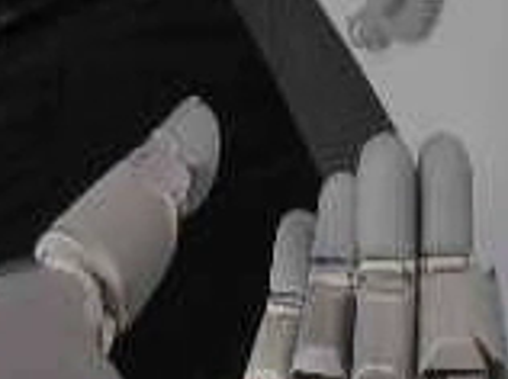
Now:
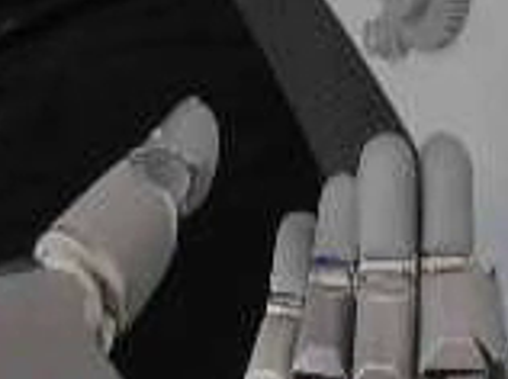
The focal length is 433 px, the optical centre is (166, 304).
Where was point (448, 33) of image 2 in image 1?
[424, 25]
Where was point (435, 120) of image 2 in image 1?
[416, 109]
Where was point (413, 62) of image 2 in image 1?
[393, 53]
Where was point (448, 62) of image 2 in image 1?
[425, 53]
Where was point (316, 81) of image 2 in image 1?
[307, 75]
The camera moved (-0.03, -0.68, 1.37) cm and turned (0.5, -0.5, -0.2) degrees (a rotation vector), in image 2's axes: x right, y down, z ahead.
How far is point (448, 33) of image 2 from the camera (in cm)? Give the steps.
In image 1: (424, 25)
Lens distortion: too large to triangulate
Estimated depth ~ 15.0 cm
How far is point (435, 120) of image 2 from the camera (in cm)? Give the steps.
In image 1: (416, 109)
Lens distortion: too large to triangulate
Estimated depth ~ 19.0 cm
